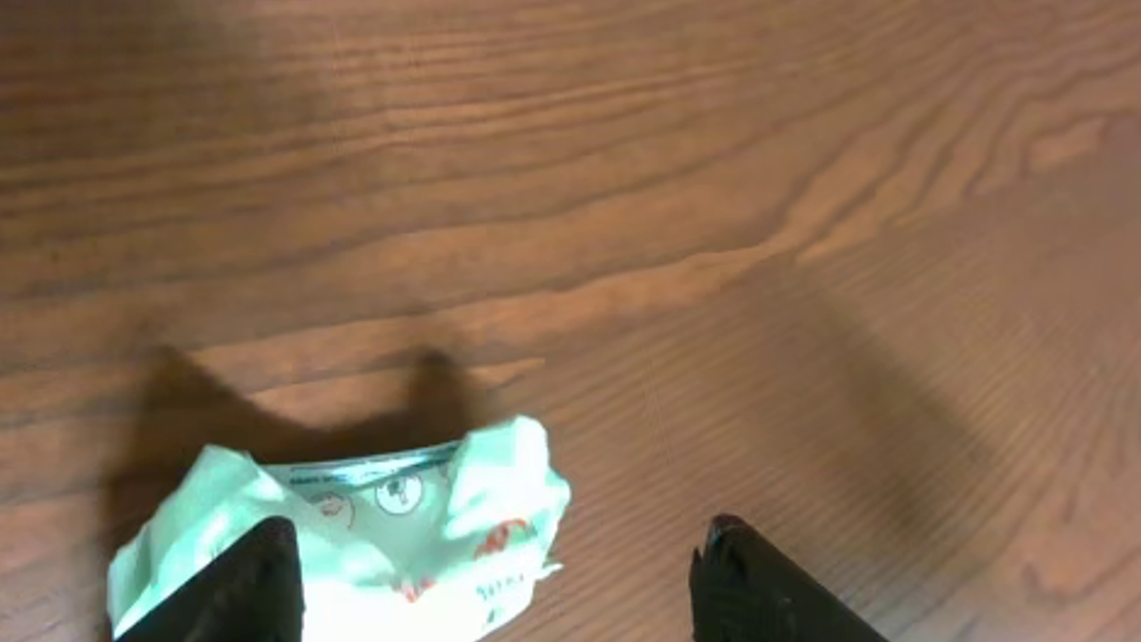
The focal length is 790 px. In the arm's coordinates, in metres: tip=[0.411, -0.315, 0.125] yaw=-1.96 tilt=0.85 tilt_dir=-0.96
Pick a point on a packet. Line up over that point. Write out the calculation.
Packet: pixel (344, 550)
Going straight down, the gripper lands at: (223, 509)
Gap right in the image: about 0.015 m
Gap up in the image: about -0.007 m
Image right, in the arm's axes = (cos(yaw), sin(yaw)) = (cos(-1.96), sin(-1.96)) = (-0.379, -0.925)
Image up, in the arm's axes = (-sin(yaw), cos(yaw)) = (0.925, -0.379)
Move = gap right * image right + gap up * image up = 0.015 * (-0.379, -0.925) + (-0.007) * (0.925, -0.379) = (-0.012, -0.011) m
New position = tip + move = (0.411, -0.315) + (-0.012, -0.011) = (0.399, -0.326) m
Length of the move = sqrt((-0.012)^2 + (-0.011)^2) = 0.016 m
Lined up before the move (within 0.02 m)? 0.016 < 0.02, so yes
